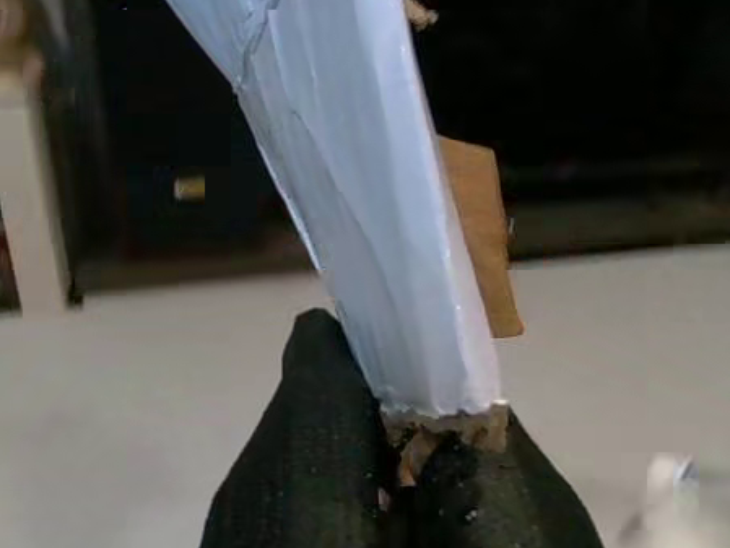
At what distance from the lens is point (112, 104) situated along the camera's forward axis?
0.940m

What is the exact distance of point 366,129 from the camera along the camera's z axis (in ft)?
0.215

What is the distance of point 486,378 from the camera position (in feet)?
0.213

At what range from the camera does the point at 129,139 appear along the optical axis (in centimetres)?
95.6

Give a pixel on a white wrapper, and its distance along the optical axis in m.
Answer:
(335, 150), 0.070 m

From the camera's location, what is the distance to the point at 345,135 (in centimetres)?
6.8

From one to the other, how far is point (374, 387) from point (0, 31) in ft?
3.809

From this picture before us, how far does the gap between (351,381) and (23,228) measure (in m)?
0.989

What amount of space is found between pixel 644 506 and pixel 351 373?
0.259m

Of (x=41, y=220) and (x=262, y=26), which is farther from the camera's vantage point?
(x=41, y=220)

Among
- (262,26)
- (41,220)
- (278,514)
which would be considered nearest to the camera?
(278,514)

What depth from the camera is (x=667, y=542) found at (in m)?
0.264

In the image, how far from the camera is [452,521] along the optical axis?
0.060m

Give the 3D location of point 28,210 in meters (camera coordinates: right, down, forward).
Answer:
(-0.484, -0.091, 0.919)

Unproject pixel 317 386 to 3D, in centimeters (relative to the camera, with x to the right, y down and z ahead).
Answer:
(-0.5, 1.2, 6.7)

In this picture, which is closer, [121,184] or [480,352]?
[480,352]

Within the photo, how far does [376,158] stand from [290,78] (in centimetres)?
1.8

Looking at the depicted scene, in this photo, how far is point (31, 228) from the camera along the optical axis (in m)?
0.925
